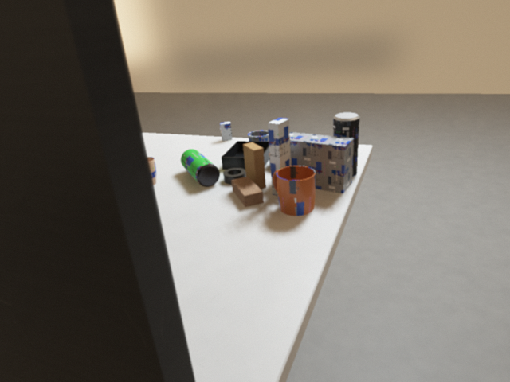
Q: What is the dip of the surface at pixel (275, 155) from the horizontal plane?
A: 90 degrees
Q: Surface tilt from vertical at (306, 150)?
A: 0 degrees
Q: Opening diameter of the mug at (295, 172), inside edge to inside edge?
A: 0.067 meters
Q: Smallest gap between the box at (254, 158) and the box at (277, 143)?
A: 0.030 meters
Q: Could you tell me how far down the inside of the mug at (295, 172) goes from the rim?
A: 0.068 meters
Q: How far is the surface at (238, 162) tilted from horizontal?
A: 90 degrees
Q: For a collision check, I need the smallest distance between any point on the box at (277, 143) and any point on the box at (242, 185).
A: 0.029 meters
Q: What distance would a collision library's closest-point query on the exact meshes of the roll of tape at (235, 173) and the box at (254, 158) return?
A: 0.008 meters
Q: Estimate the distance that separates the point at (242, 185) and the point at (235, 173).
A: 0.109 meters
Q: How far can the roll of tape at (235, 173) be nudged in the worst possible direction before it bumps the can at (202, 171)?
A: 0.010 meters
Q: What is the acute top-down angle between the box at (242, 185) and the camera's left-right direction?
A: 70 degrees
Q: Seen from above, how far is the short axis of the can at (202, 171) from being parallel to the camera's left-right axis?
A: 24 degrees
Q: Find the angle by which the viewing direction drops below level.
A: 25 degrees
